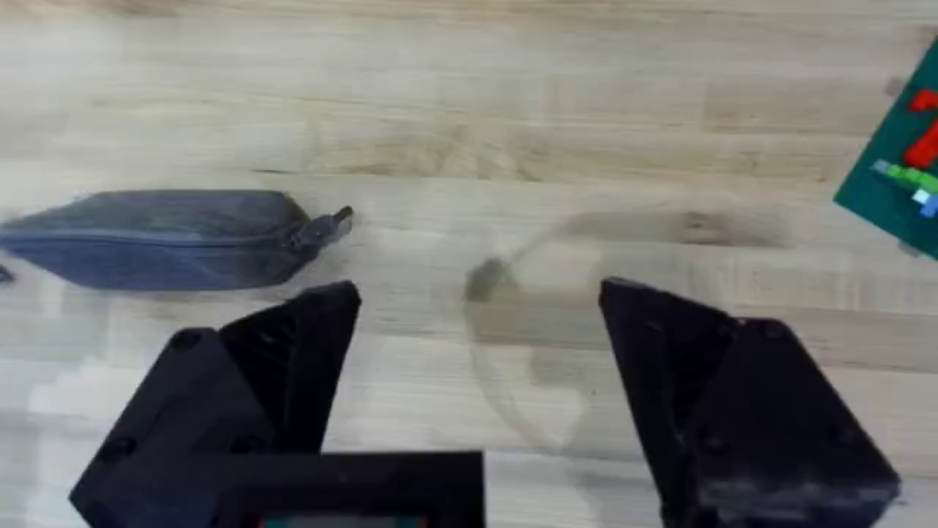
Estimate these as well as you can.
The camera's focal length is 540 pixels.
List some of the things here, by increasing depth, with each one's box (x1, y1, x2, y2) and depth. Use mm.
dark gray zipper pouch: [0, 191, 352, 290], 375 mm
green building block baseplate: [834, 40, 938, 258], 416 mm

